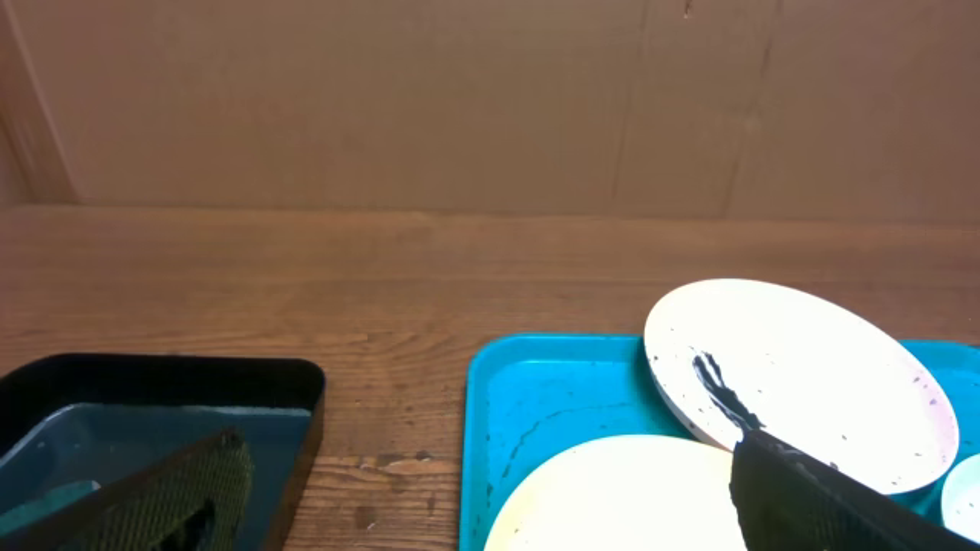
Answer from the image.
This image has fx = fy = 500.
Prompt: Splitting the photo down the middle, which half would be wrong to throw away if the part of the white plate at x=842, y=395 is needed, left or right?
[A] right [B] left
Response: A

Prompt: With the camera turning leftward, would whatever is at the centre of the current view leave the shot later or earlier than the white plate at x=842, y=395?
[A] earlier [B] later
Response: B

